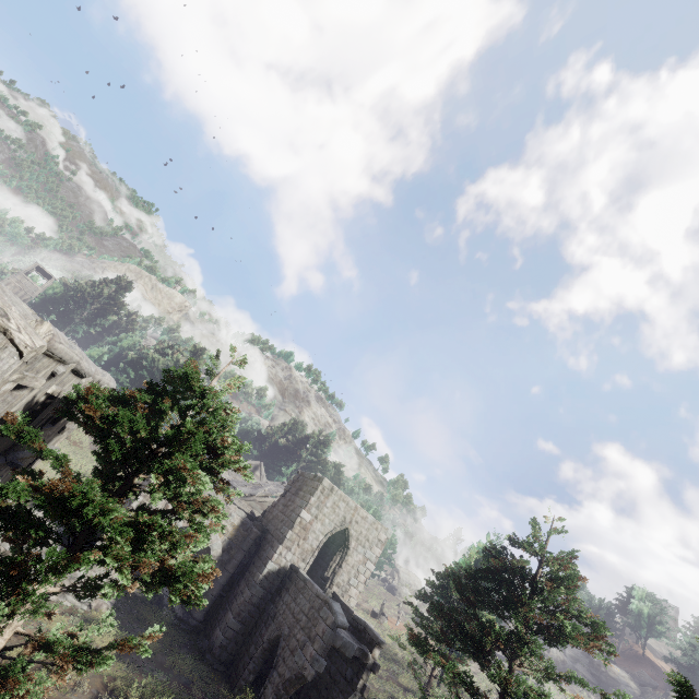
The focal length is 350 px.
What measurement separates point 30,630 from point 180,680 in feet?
19.6

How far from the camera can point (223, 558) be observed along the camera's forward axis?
65.0 ft

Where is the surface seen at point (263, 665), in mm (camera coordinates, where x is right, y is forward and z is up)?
(-4289, 17484, -15818)

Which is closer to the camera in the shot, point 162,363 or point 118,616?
point 118,616

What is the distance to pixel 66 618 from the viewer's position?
46.3 ft

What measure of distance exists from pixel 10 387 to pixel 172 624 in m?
16.7

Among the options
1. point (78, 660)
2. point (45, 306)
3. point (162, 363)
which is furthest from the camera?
point (45, 306)

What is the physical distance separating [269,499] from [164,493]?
23286mm

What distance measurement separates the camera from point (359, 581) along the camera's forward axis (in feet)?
67.6

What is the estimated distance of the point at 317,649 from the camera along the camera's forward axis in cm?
1345

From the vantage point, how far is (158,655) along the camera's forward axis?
1498 centimetres

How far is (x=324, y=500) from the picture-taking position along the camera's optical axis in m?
20.5

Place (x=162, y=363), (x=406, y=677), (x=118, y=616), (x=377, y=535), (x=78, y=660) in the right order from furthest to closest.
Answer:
(x=162, y=363), (x=406, y=677), (x=377, y=535), (x=118, y=616), (x=78, y=660)

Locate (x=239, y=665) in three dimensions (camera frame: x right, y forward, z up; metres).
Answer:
(-5.08, 16.19, -14.64)

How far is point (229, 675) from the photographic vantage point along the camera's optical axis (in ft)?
53.2

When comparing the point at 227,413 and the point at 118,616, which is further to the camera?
the point at 118,616

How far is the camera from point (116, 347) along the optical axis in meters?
57.2

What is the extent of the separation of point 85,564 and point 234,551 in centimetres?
1673

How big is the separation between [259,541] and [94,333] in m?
76.7

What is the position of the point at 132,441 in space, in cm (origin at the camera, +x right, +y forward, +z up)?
(-481, 775, -205)

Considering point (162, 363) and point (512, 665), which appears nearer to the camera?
point (512, 665)

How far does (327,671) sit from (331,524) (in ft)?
20.7

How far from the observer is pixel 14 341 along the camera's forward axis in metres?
5.99
